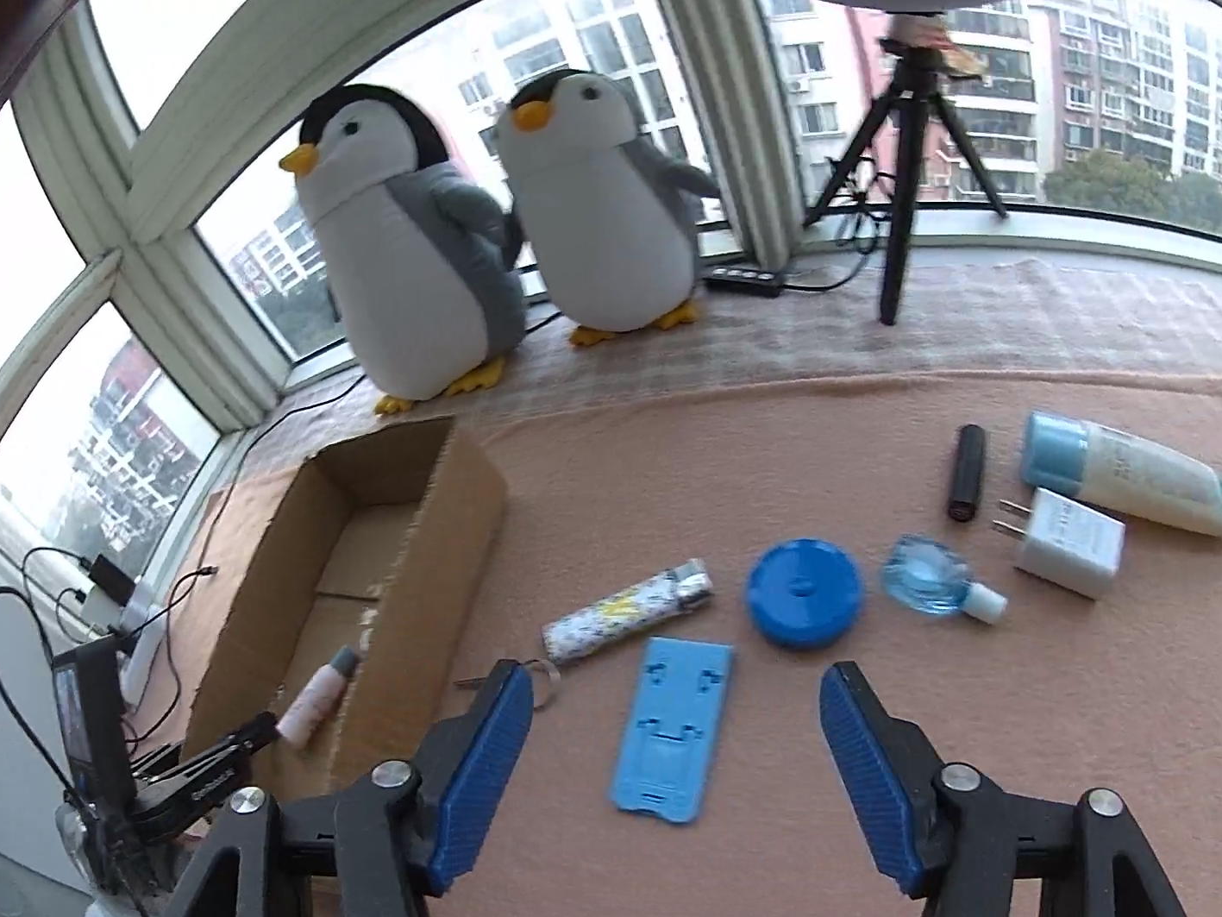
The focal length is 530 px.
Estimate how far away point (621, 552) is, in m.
0.277
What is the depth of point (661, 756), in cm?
20.5
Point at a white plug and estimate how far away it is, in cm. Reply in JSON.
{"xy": [1071, 543], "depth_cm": 18.2}
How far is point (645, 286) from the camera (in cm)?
35.8
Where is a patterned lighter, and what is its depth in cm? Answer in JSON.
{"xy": [679, 591], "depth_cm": 24.2}
